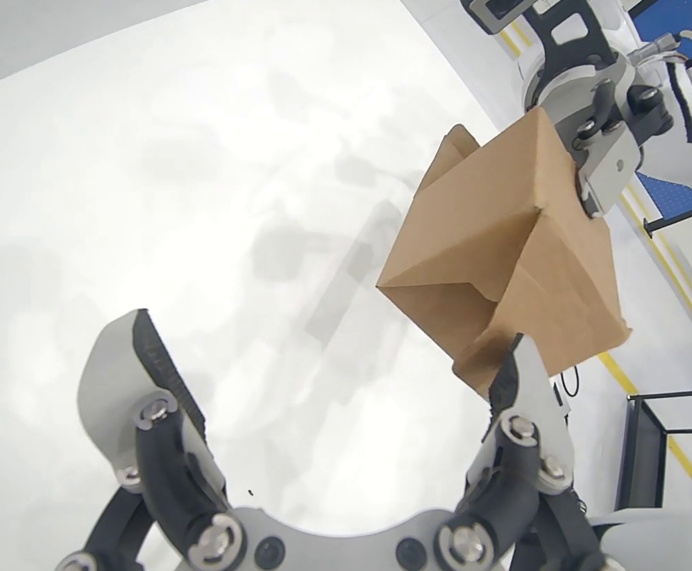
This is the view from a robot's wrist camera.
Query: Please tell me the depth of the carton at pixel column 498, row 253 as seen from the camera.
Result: The depth is 13.5 cm.
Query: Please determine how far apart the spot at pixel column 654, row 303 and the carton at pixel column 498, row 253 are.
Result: 318.3 cm
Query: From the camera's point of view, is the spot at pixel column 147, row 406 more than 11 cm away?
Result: Nope.
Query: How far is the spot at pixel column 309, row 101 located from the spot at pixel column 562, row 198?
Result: About 29.0 cm, straight-line.
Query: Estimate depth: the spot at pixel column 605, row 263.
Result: Maybe 14.5 cm.
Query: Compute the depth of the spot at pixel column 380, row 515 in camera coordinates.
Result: The camera is 25.0 cm from the spot at pixel column 380, row 515.
